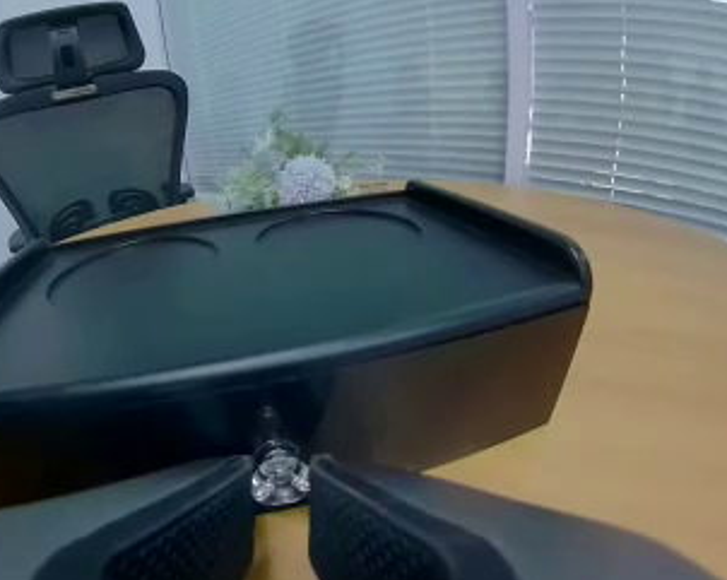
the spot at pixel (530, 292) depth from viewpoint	0.11 m
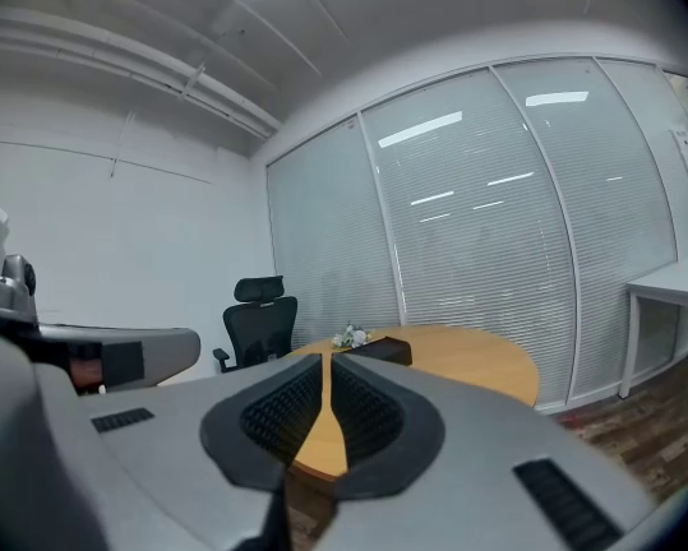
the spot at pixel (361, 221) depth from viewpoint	1.26 m
